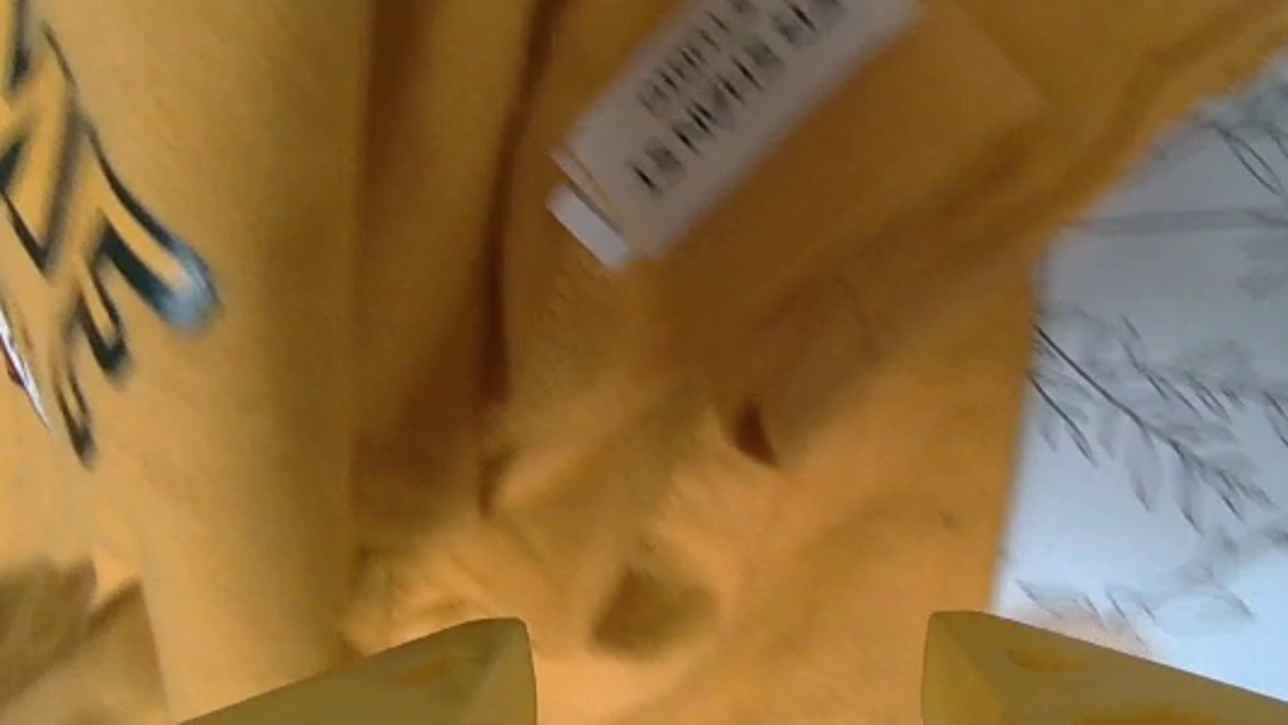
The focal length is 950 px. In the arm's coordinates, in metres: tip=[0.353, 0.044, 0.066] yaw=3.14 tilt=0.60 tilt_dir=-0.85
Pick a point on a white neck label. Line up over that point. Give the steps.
White neck label: pixel (735, 80)
Going straight down, the gripper lands at: (868, 534)
Error right in the picture ≈ 0.000 m
Error up in the picture ≈ 0.058 m
Picture right, in the arm's axes = (cos(yaw), sin(yaw)) = (cos(3.14), sin(3.14)) = (-1.000, 0.002)
Picture up, in the arm's axes = (-sin(yaw), cos(yaw)) = (-0.002, -1.000)
Move = error right · picture right + error up · picture up = 0.000 · (-1.000, 0.002) + 0.058 · (-0.002, -1.000) = (0.000, -0.058) m
Target = tip + move = (0.353, 0.044) + (0.000, -0.058) = (0.353, -0.014) m
Distance to move = √(0.000² + (-0.058)²) = 0.058 m
Already lined up (within 0.02 m)? 0.058 ≥ 0.02, so no
